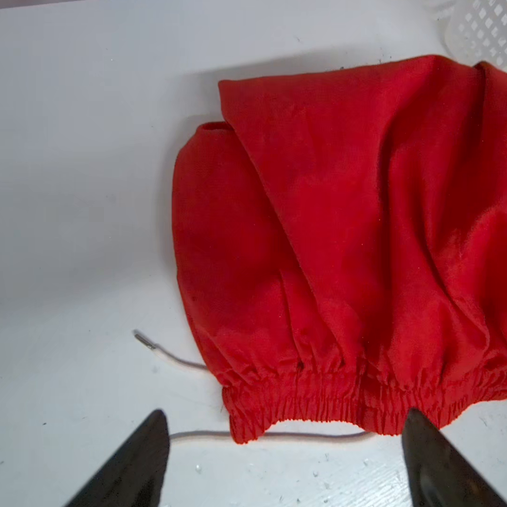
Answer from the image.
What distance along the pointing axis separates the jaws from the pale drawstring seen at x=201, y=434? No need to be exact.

About 3 in.

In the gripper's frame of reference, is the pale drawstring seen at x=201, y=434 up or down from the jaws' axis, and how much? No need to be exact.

5 in down.

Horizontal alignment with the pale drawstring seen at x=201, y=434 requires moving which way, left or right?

Left.

